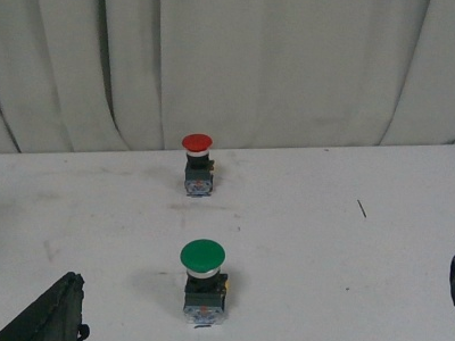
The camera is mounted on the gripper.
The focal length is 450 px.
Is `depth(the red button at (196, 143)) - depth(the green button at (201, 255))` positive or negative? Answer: positive
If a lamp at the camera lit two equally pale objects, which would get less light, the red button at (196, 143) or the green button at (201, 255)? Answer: the red button
